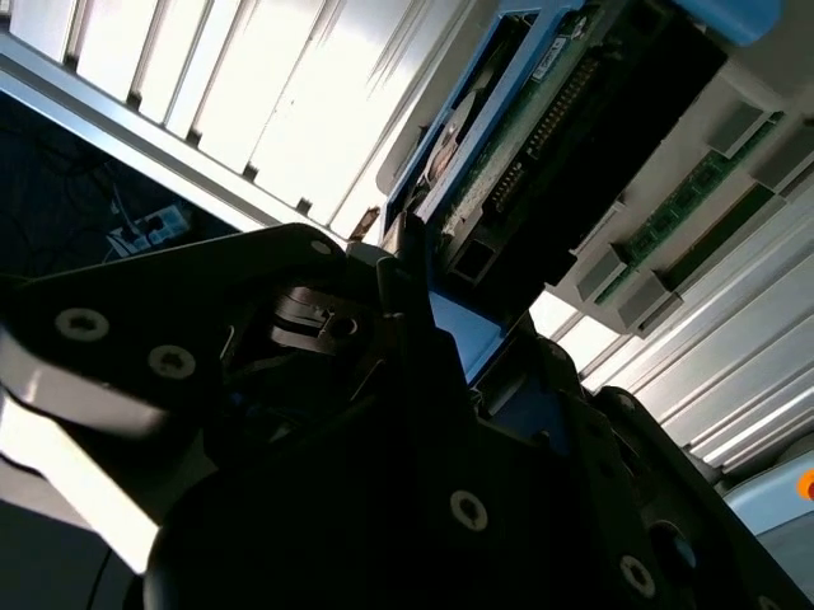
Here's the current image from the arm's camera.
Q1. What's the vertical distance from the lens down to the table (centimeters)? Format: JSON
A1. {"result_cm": 31.0}

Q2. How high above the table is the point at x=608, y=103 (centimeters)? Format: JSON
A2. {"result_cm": 19.3}

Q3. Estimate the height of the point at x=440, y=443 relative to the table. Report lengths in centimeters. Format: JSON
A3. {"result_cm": 25.7}

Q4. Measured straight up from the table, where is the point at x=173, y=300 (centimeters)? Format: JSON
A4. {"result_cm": 24.4}

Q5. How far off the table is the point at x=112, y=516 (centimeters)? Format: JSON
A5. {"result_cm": 27.2}

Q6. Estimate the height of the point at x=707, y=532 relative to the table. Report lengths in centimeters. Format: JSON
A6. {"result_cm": 24.6}

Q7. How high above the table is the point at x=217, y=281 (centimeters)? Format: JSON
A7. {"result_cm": 23.5}

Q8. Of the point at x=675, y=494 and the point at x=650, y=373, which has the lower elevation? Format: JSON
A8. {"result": "point at x=650, y=373"}

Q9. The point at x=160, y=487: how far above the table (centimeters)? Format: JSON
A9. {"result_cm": 27.0}

